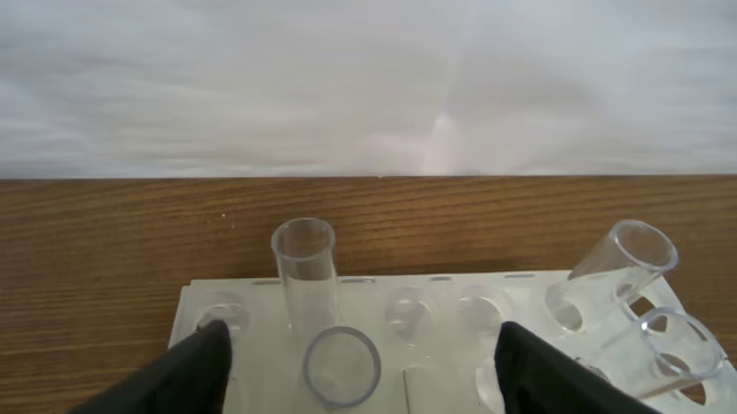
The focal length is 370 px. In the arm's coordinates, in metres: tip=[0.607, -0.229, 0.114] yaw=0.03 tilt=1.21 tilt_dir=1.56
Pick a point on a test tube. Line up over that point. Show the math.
Test tube: pixel (308, 297)
Spot straight below the gripper: (354, 380)
Gap right in the picture ≈ -0.018 m
Gap up in the picture ≈ 0.026 m
Picture right, in the arm's axes = (cos(yaw), sin(yaw)) = (cos(0.03), sin(0.03)) = (1.000, 0.030)
Picture up, in the arm's axes = (-sin(yaw), cos(yaw)) = (-0.030, 1.000)
Move = gap right · picture right + gap up · picture up = -0.018 · (1.000, 0.030) + 0.026 · (-0.030, 1.000) = (-0.019, 0.025) m
New position = tip + move = (0.607, -0.229) + (-0.019, 0.025) = (0.588, -0.204) m
Distance to move = √((-0.019)² + 0.025²) = 0.031 m
Lined up before moving (within 0.02 m)? 0.031 ≥ 0.02, so no
